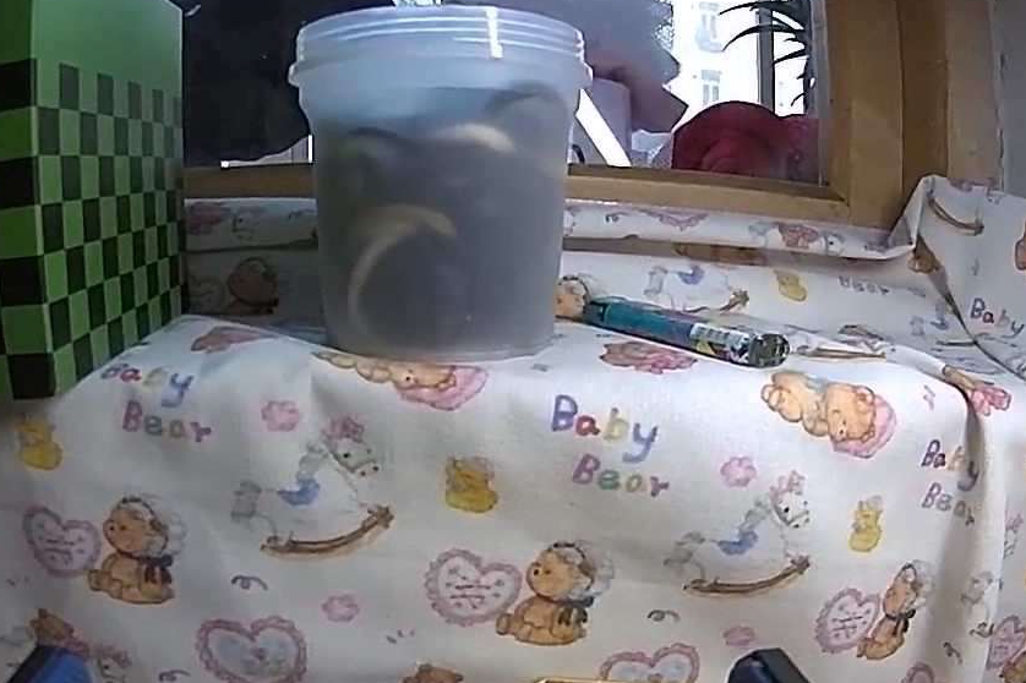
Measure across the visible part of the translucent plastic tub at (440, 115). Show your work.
True size ≈ 7.6 cm
Opposite edges: (316, 187), (565, 178)
Apparent size = √((565 − 316)² + (187 − 178)²) = 249 px
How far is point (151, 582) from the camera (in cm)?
22.7
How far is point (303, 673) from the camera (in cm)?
23.3
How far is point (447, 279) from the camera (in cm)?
21.5
